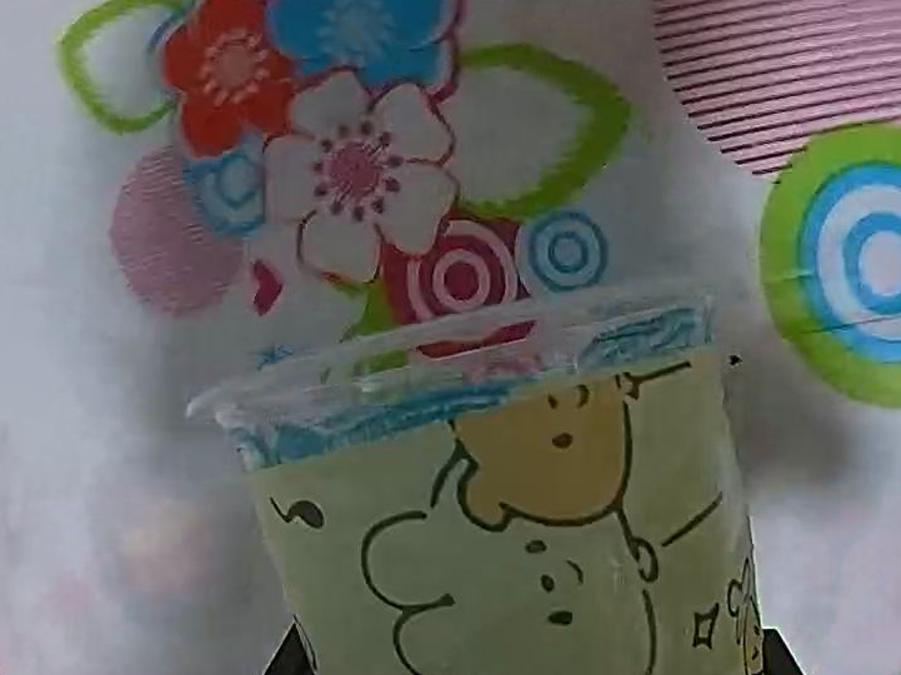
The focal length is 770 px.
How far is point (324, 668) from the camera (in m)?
0.089
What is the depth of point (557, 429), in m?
0.076
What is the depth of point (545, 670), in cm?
7.9
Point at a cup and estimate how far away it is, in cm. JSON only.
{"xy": [505, 520], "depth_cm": 7.7}
